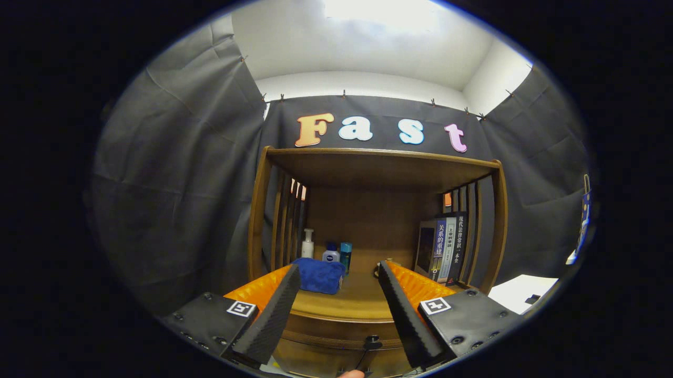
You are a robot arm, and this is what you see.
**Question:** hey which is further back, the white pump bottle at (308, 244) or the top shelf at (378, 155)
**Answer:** white pump bottle

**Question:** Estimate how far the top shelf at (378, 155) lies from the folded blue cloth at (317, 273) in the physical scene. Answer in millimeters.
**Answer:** 388

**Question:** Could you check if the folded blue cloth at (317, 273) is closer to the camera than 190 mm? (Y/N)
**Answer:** N

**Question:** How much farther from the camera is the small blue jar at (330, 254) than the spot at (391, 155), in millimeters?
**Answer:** 252

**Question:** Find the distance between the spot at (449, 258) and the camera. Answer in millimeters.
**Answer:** 396

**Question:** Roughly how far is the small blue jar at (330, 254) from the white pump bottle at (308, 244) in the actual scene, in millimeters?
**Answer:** 94

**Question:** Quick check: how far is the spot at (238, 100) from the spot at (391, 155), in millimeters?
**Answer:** 1139

